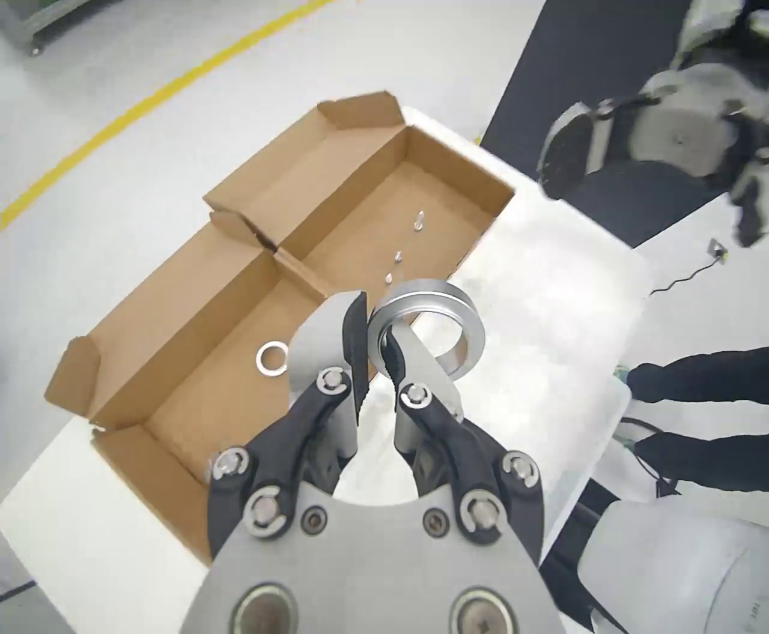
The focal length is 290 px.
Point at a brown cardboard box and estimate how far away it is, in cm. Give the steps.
Location: (316, 217)
Opposite edges: (120, 474), (413, 128)
Size in pixels = sqrt((413 - 120)^2 + (474 - 128)^2) = 453 px
Real size ≈ 65.1 cm
Distance = focal length * real size / size in pixels = 290 * 65.1 / 453 = 41.7 cm
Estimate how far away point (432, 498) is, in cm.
6.3
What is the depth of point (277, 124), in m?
1.452
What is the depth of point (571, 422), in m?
0.414
